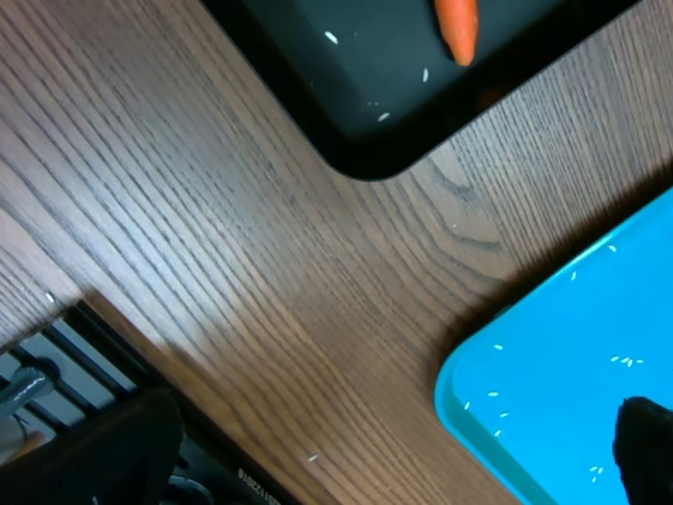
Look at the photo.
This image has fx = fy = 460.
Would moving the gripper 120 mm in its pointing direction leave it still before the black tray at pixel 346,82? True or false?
True
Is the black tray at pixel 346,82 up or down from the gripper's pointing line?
Up
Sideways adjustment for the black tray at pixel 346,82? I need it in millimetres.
Left: 24 mm
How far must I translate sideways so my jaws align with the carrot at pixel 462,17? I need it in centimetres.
Right: 2.7 cm
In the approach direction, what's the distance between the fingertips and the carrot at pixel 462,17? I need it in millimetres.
143 mm
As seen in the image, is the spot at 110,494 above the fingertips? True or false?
False
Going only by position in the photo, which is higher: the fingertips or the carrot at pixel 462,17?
The carrot at pixel 462,17
